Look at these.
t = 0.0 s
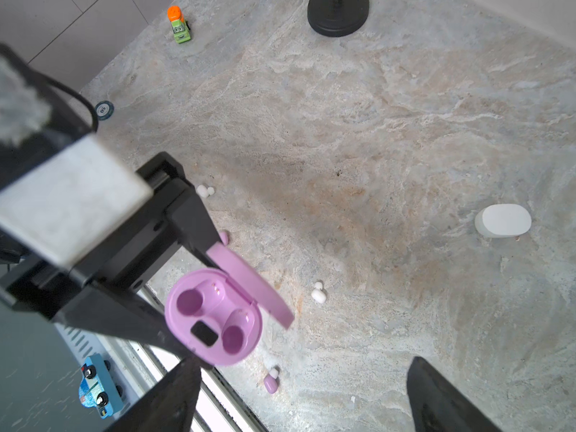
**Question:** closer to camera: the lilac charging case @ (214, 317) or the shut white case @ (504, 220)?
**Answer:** Pretty sure it's the lilac charging case.

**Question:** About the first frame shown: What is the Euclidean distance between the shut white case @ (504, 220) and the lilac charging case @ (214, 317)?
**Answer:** Roughly 37.2 centimeters.

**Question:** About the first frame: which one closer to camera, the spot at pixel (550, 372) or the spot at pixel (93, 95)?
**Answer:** The spot at pixel (550, 372) is closer to the camera.

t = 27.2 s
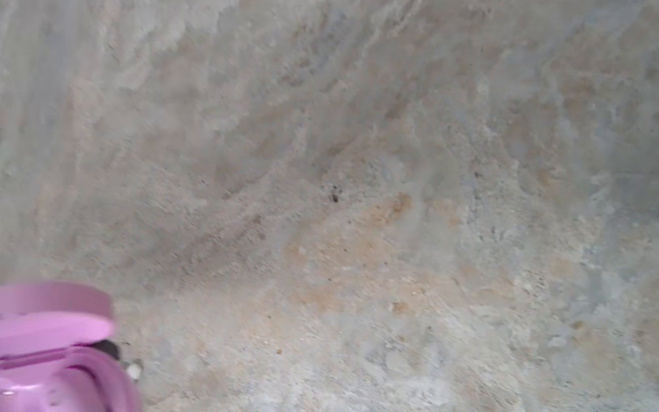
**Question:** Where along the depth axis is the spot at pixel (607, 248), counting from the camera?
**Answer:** 30.0 centimeters or so.

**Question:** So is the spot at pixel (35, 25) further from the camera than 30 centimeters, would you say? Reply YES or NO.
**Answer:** YES

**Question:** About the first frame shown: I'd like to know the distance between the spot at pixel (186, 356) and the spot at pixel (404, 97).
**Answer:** That's roughly 45.7 centimeters.

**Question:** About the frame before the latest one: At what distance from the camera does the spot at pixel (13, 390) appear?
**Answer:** 36.0 centimeters from the camera.

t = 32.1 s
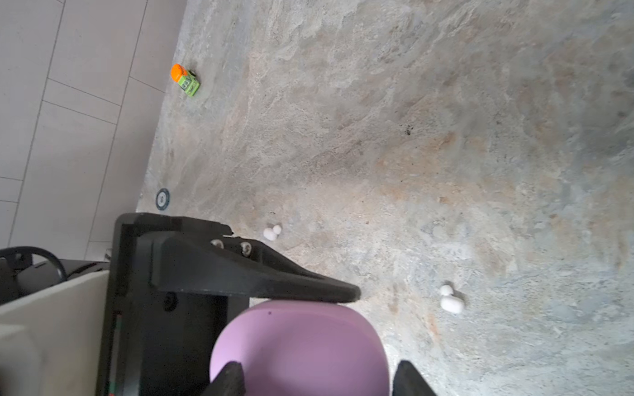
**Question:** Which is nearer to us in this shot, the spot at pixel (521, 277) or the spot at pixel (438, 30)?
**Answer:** That's the spot at pixel (521, 277).

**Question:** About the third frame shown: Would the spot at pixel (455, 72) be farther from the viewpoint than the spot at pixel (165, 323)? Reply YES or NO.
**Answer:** YES

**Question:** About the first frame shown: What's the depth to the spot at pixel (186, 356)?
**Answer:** Approximately 12.9 centimeters.

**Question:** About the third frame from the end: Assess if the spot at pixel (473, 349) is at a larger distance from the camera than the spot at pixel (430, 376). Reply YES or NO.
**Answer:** YES

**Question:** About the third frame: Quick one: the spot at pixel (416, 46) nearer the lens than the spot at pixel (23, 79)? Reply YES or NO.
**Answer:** YES

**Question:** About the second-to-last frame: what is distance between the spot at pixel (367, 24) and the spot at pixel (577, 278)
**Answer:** Roughly 20.6 centimeters in a straight line.

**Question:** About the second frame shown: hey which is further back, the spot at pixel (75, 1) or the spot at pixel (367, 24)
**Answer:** It's the spot at pixel (75, 1).

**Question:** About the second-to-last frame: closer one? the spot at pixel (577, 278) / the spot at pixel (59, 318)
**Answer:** The spot at pixel (59, 318).

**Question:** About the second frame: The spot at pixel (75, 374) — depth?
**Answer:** Approximately 12.1 centimeters.

